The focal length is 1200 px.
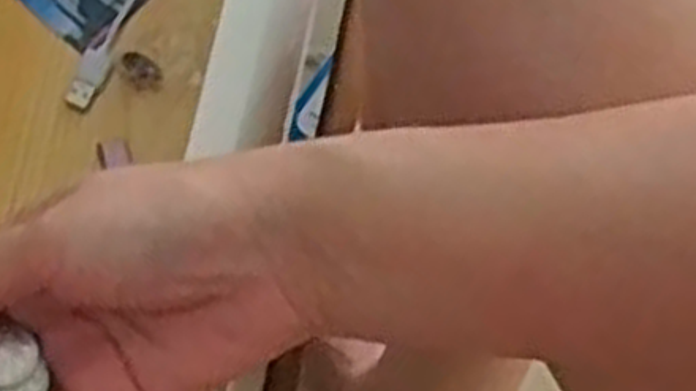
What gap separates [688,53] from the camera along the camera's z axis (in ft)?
1.168

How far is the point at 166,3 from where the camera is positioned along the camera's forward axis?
0.584m

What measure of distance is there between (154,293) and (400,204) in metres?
0.072

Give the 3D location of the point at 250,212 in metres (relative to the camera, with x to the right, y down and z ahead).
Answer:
(-0.027, 0.005, 0.329)

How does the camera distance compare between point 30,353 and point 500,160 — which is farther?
point 30,353

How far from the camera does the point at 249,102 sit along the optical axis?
1.388 ft

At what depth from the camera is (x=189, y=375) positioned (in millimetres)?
353

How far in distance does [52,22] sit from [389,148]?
309 mm

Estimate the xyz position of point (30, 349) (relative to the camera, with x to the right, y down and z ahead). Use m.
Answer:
(-0.097, 0.047, 0.363)

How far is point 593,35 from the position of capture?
35.9 cm

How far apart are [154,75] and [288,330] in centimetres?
27.2

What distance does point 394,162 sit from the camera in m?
0.331

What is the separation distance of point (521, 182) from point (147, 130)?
29.1 centimetres

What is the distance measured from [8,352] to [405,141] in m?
0.138

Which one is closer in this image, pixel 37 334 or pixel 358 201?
pixel 358 201

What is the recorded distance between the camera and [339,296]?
0.334 metres

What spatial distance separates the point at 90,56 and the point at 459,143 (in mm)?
295

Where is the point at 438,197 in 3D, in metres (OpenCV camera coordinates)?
(0.024, 0.000, 0.327)

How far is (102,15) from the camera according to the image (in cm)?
58.7

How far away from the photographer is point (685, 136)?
323 mm
